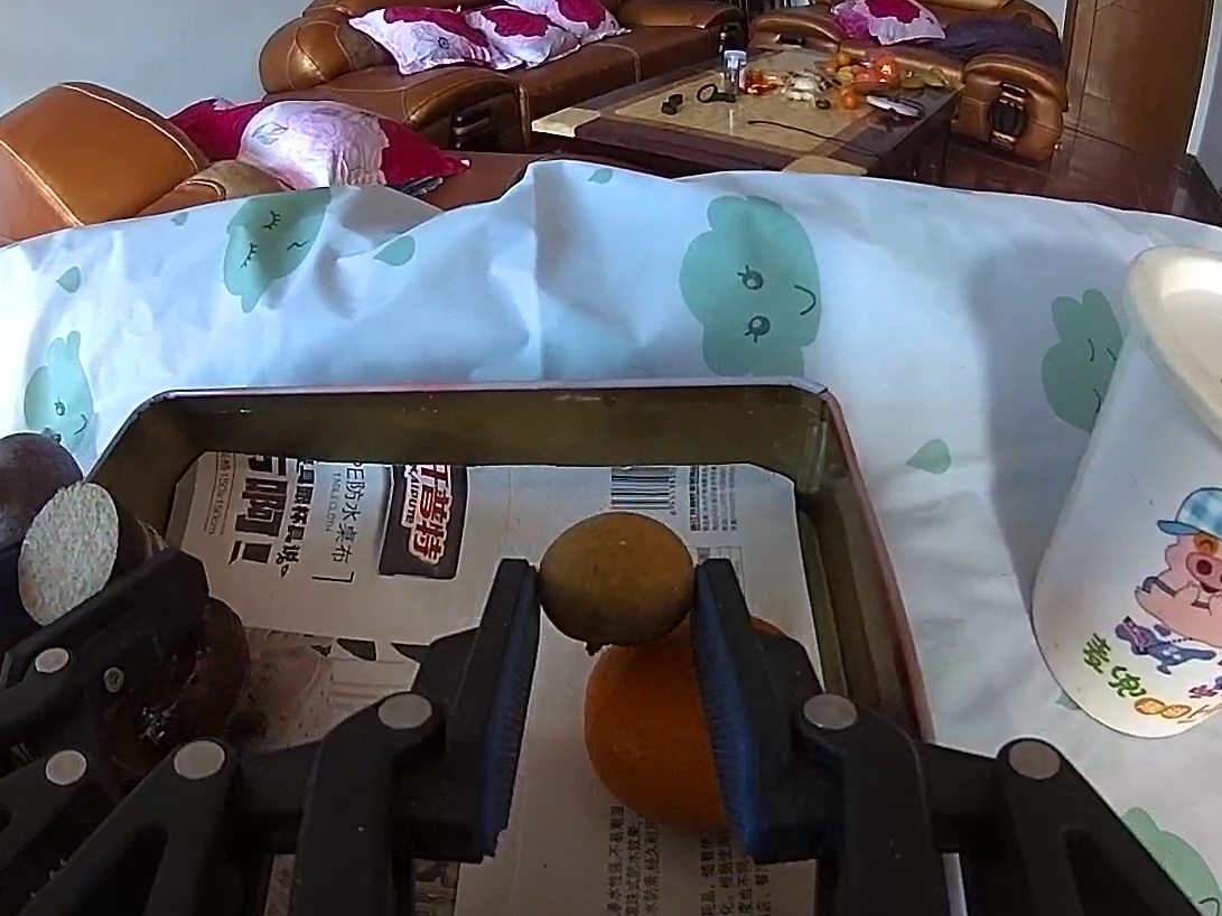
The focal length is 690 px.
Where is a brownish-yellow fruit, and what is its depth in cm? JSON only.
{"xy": [615, 579], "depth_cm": 11.1}
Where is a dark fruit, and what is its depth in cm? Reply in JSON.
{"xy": [25, 468], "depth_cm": 16.2}
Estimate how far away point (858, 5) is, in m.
2.809
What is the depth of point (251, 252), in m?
0.220
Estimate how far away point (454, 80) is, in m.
1.916
